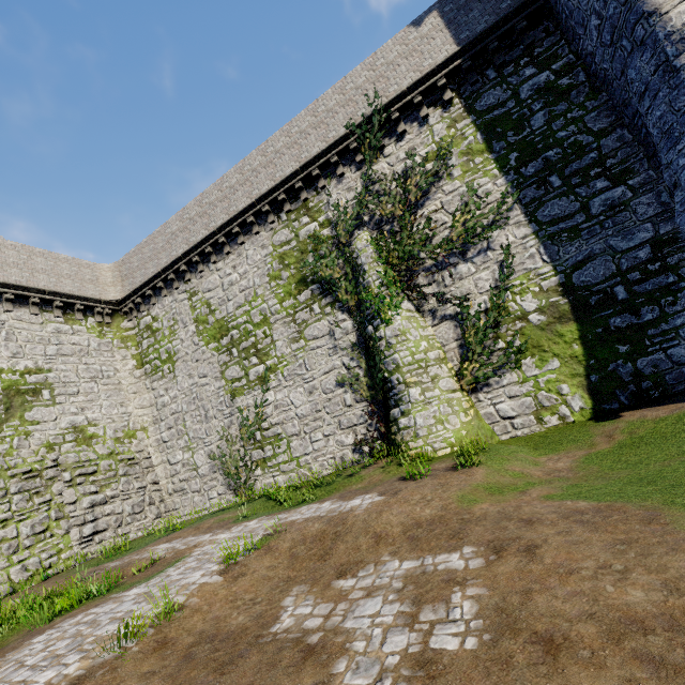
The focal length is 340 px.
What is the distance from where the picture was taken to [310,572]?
6.62m

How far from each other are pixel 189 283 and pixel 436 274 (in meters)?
13.3

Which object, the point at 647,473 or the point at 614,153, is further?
the point at 614,153

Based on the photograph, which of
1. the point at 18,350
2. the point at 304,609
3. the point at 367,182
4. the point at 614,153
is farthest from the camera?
the point at 18,350

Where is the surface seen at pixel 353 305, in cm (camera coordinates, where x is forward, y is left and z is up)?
(1420, -47, 153)

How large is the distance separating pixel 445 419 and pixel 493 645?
833cm

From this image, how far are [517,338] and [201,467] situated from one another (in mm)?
15821

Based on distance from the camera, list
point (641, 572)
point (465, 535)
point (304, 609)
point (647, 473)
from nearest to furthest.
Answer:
point (641, 572), point (304, 609), point (465, 535), point (647, 473)

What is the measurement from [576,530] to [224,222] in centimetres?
1787

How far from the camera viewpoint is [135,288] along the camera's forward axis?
20062mm

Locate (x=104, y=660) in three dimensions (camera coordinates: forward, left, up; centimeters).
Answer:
(510, 355, -474)

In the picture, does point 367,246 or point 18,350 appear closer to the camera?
point 367,246

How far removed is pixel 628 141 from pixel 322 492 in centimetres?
1512

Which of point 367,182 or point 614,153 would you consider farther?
point 367,182

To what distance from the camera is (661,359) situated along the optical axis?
1009 cm

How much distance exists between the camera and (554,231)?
11523 millimetres

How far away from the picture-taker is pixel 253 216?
55.8 ft

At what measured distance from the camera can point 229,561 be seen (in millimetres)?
7535

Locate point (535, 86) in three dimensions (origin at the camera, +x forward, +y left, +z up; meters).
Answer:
(12.12, -6.83, 9.07)

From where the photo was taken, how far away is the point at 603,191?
434 inches

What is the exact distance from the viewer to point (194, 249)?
1834cm

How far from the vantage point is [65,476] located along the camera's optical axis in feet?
49.6

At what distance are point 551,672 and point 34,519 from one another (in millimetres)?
18024
